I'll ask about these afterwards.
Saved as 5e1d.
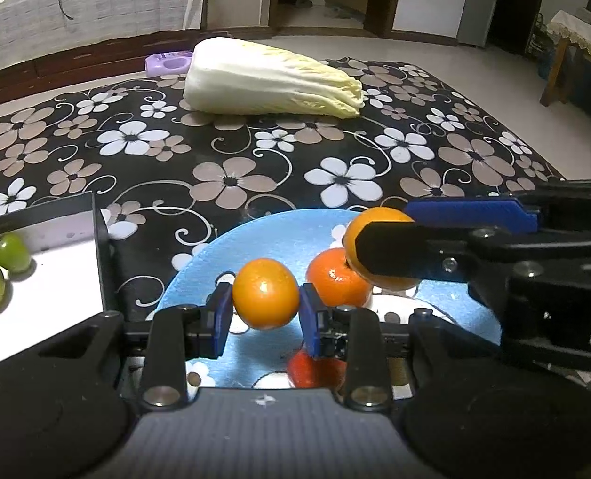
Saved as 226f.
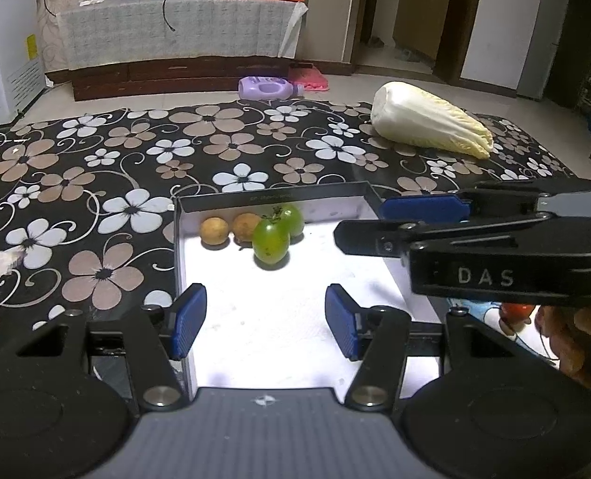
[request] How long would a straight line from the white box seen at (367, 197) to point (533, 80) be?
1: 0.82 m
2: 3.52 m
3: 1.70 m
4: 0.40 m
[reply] 2
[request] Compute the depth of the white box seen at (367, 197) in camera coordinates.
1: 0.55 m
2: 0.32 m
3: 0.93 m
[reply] 2
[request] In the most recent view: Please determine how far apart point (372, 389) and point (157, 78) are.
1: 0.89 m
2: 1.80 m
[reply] 2
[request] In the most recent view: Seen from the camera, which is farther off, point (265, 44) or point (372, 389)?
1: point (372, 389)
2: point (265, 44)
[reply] 2
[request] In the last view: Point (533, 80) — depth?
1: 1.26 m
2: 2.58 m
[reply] 2
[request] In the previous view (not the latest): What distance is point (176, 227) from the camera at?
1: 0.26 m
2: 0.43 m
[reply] 1
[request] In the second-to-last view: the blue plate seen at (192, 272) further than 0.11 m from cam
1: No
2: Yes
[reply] 2
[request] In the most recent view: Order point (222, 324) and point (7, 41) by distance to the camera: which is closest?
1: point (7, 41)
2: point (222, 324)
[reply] 2
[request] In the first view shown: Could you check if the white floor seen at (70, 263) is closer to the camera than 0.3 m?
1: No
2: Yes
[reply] 2
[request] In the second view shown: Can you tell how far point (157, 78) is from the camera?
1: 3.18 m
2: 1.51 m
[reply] 2
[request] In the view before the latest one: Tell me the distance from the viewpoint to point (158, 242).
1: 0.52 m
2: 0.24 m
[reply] 2
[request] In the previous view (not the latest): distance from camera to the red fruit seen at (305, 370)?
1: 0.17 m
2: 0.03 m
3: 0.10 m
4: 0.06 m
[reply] 1
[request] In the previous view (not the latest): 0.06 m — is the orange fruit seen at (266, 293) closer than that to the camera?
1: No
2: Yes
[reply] 1
